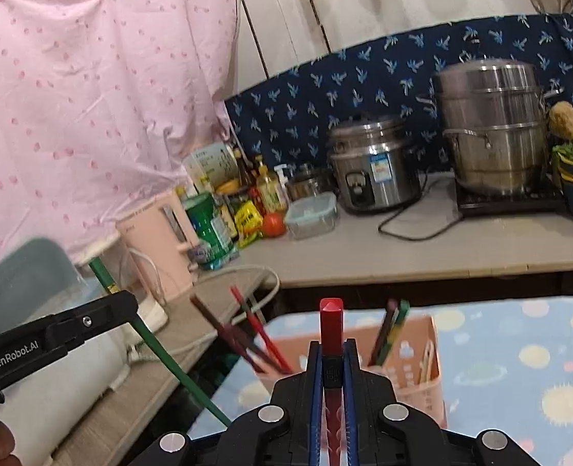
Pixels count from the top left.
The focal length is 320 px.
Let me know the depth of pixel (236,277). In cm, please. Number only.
76
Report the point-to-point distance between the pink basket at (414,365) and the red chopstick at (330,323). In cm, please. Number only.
27
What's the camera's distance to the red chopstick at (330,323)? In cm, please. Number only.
10
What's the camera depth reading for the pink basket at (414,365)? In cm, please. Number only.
31
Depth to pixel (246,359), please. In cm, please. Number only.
31
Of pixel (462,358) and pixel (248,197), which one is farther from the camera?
pixel (248,197)
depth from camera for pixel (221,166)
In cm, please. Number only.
125
